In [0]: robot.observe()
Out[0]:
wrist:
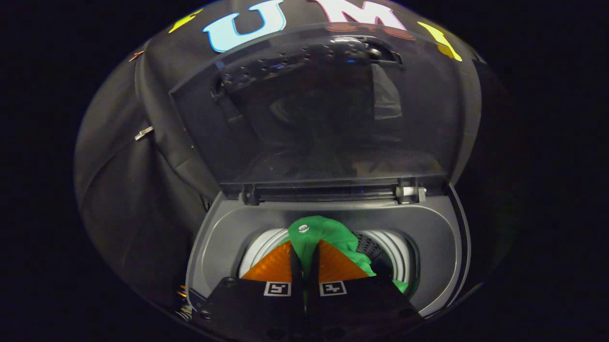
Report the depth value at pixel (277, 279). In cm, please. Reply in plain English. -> It's roughly 7 cm from the lens.
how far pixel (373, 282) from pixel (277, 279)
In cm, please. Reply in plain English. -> Around 6 cm.
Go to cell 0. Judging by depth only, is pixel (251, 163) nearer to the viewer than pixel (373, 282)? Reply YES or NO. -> NO
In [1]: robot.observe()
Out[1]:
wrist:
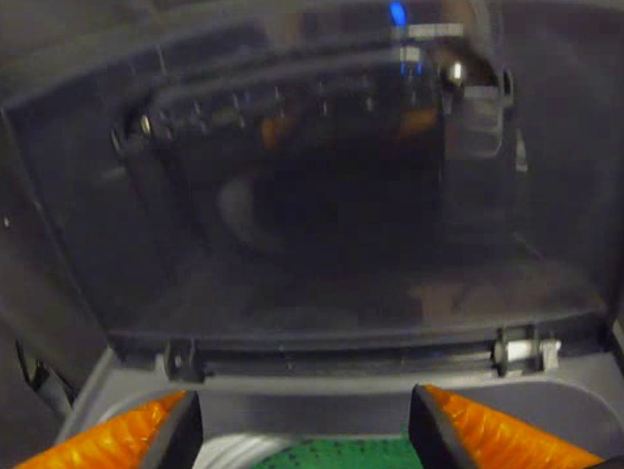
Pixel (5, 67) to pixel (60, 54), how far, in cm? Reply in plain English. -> About 14 cm apart.
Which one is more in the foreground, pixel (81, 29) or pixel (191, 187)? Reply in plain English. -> Pixel (191, 187) is in front.
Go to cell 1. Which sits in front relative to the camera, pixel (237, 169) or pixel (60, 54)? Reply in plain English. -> That's pixel (237, 169).
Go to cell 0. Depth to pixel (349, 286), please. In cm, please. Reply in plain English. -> That's 6 cm.
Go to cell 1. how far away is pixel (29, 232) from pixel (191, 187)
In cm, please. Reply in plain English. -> Somewhere around 67 cm.
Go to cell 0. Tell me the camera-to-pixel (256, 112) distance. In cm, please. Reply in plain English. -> That's 16 cm.
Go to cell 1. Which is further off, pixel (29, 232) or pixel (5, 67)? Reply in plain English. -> Pixel (29, 232) sits farther back.
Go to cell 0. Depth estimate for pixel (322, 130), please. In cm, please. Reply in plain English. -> It's roughly 16 cm from the lens.
